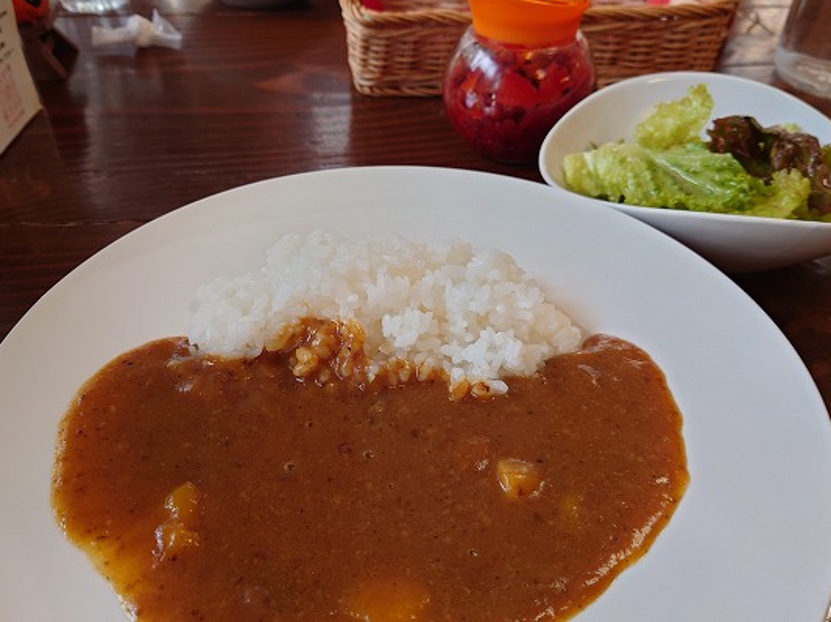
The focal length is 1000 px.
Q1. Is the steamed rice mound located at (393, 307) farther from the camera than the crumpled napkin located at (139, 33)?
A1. no

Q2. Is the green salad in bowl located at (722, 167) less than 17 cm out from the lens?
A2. no

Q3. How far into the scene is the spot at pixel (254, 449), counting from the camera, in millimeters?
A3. 338 mm

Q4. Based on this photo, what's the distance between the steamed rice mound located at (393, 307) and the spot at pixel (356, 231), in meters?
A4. 0.045 m

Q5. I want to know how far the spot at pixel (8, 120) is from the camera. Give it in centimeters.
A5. 48.6 cm

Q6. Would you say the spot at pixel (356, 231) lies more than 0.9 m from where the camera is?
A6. no

